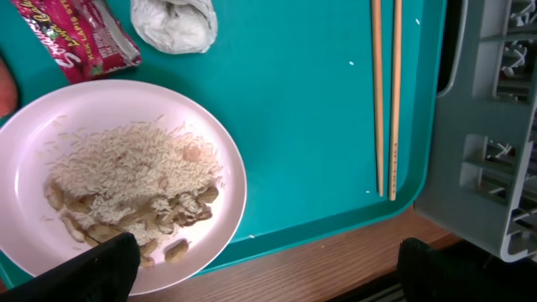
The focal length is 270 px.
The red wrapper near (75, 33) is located 19.0 centimetres from the end effector's fingertips.
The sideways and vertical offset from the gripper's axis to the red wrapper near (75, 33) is 12.8 centimetres to the left and 6.4 centimetres up.
